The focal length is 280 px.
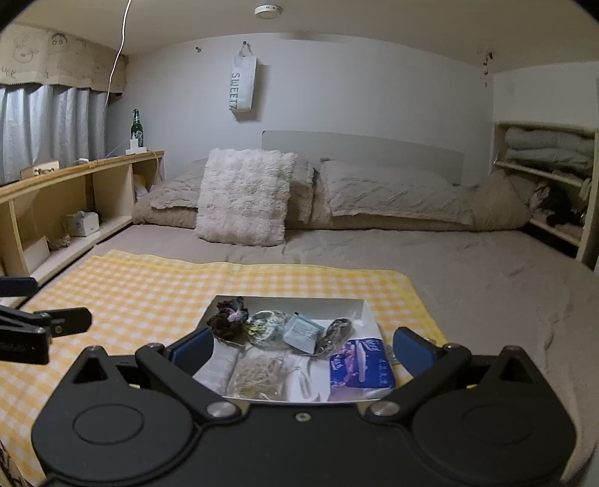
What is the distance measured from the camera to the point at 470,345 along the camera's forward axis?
49.1 centimetres

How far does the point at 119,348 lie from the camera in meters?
0.43

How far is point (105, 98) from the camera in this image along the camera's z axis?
1023mm

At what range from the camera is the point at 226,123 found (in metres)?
1.30

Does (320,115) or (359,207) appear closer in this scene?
(359,207)

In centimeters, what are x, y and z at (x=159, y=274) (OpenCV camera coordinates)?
(-42.7, 4.1, 72.9)

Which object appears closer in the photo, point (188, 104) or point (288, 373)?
point (288, 373)

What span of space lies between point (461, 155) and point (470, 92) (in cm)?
41.7

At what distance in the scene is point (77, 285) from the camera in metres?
0.58

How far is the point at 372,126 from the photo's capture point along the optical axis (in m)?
1.35

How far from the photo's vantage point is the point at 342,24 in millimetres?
996

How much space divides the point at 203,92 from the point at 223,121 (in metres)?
0.21

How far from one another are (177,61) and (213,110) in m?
0.40

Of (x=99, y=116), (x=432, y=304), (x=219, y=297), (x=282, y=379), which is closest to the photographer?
(x=282, y=379)

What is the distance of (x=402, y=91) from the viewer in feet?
4.15

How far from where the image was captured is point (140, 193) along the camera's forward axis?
1.25m

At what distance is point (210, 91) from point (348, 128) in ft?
2.52

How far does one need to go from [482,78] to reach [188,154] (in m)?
1.83

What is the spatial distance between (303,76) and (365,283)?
1138mm

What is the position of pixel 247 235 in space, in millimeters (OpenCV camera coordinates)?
(-206, -87, 957)

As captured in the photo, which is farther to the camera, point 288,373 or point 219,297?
point 219,297

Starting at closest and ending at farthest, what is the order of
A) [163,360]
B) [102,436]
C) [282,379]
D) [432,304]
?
[102,436]
[163,360]
[282,379]
[432,304]

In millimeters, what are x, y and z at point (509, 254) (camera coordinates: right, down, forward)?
(835, -22, 929)
